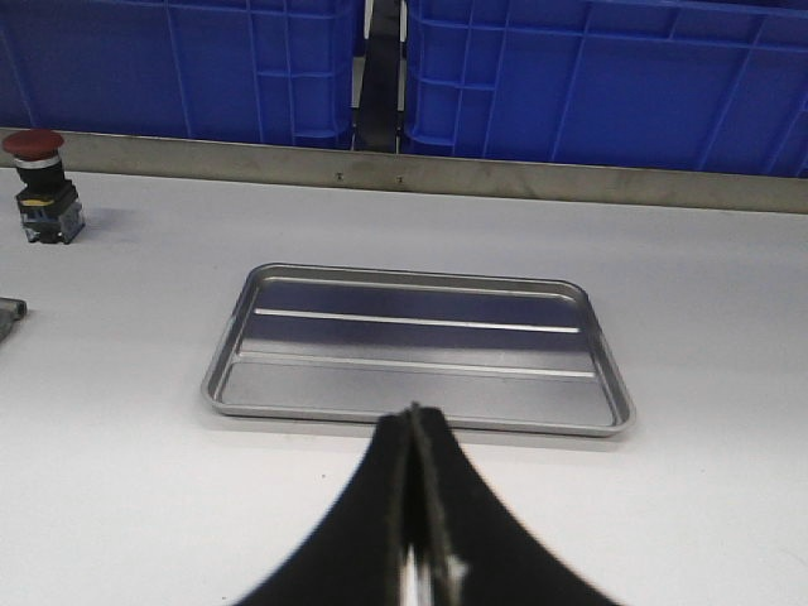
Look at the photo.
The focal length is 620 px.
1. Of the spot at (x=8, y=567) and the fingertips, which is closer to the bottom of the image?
The spot at (x=8, y=567) is nearer the bottom of the image than the fingertips.
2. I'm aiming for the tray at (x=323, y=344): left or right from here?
The tray at (x=323, y=344)? left.
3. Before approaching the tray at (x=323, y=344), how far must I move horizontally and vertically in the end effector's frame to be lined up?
The gripper should go 5.3 centimetres to the left and 9.7 centimetres down.
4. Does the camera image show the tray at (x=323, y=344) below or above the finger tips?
The tray at (x=323, y=344) appears above the finger tips in the camera image.
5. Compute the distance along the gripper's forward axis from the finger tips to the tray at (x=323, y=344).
The tray at (x=323, y=344) is 25.2 centimetres ahead.
